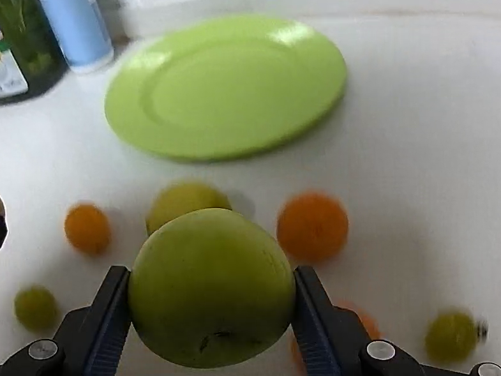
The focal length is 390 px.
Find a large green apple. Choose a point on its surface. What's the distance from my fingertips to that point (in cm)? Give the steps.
Where the fingertips would meet: at (213, 276), depth ≈ 12.9 cm
Large green apple: at (213, 298), depth ≈ 9.6 cm
Ahead = object depth - fingertip depth = 9.6 - 12.9 = -3.3 cm
Right of the fingertips ≈ 0.0 cm
Down from the fingertips ≈ -0.4 cm
Distance = sqrt(ahead^2 + right^2 + down^2) = sqrt((-3.3)^2 + 0.0^2 + (-0.4)^2) = 3.3 cm
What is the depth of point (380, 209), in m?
0.240
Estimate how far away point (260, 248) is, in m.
0.104
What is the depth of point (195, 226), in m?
0.108
